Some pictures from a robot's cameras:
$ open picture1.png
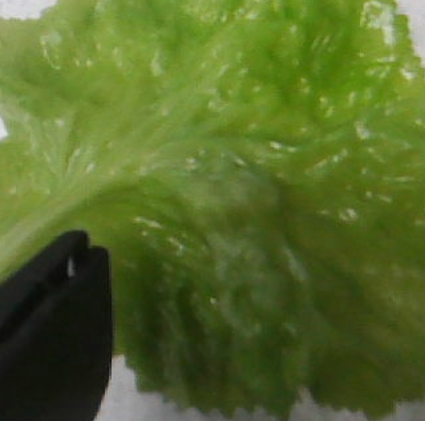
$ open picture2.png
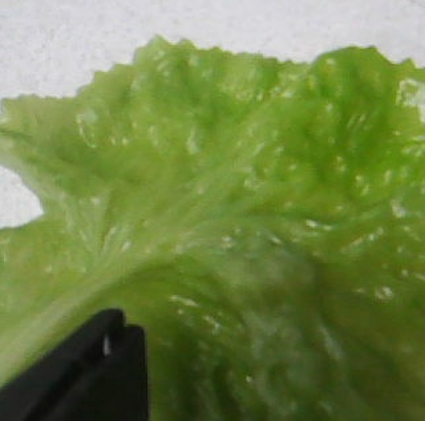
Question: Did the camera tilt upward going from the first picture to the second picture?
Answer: yes

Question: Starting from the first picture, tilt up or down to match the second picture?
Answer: up

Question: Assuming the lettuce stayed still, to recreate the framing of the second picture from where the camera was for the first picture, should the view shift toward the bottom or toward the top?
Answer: toward the top

